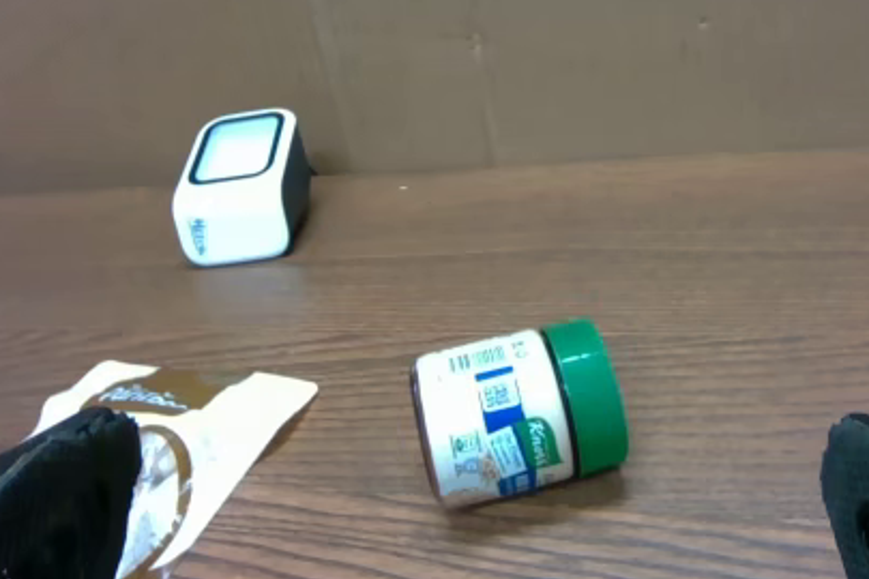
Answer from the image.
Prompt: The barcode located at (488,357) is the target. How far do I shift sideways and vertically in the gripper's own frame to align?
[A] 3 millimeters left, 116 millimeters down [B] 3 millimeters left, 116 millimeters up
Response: [A] 3 millimeters left, 116 millimeters down

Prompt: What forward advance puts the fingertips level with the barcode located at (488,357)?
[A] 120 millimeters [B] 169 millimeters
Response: [B] 169 millimeters

